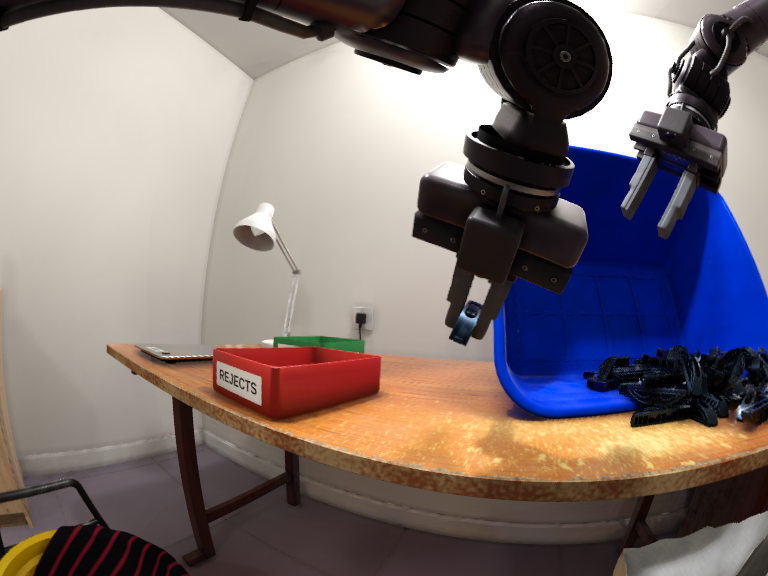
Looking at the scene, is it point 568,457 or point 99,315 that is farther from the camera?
point 99,315

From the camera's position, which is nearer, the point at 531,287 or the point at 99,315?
the point at 531,287

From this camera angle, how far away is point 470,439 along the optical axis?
26.2 cm

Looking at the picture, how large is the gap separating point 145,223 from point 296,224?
32.33 inches

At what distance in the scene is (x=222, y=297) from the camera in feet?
4.80

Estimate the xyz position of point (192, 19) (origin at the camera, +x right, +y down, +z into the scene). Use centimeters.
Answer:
(-116.1, -162.7, 103.1)

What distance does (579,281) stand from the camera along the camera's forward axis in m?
0.67

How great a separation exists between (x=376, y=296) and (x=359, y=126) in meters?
0.80

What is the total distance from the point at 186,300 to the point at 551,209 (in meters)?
1.75

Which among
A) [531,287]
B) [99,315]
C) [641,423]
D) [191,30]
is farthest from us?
[191,30]

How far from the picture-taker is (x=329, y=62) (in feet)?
4.67

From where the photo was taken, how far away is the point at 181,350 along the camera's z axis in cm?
52.8

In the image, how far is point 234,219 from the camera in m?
1.51

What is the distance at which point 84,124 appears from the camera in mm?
738

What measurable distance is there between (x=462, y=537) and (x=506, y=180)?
124.3cm

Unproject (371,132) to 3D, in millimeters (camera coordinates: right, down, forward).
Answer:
(-56, -695, 1223)

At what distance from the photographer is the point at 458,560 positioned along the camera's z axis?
711 millimetres

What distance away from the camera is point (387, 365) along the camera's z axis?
0.76 m

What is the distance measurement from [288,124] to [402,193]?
0.88 metres

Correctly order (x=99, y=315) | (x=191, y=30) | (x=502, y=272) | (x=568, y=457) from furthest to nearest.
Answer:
(x=191, y=30)
(x=99, y=315)
(x=568, y=457)
(x=502, y=272)

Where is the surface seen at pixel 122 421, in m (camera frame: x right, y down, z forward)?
(-1.290, 0.658, 0.983)

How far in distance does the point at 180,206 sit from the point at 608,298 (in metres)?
1.92

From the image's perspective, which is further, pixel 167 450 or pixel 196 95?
pixel 196 95
